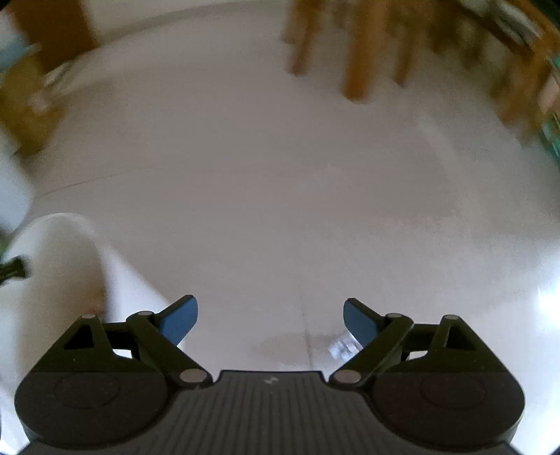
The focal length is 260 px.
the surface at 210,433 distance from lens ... 3.9 centimetres
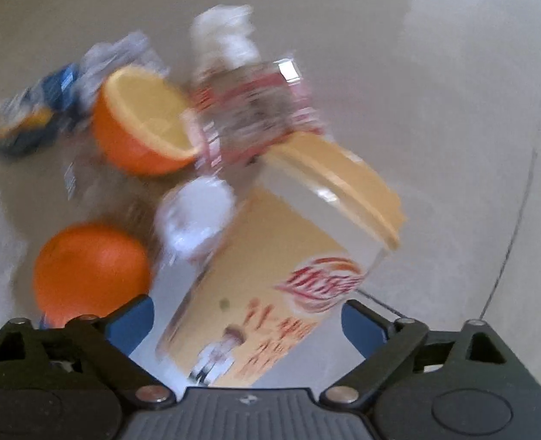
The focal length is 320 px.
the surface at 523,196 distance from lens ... 18.5 centimetres
